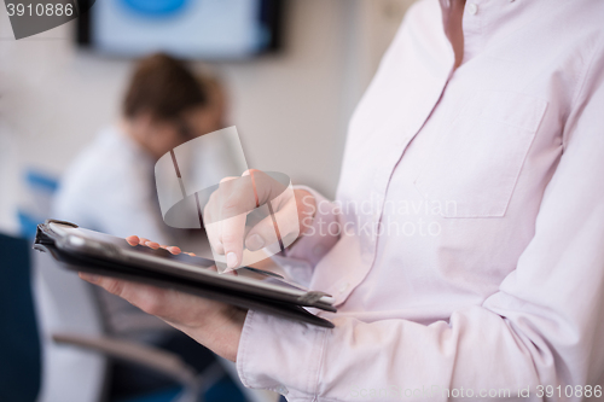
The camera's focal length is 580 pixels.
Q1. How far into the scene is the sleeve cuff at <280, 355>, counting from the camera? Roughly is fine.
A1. 47 centimeters

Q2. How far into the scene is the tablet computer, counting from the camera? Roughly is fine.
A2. 41 centimeters

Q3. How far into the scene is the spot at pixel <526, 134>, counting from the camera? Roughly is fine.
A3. 51 centimeters

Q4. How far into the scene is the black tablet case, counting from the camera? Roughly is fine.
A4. 42 centimeters

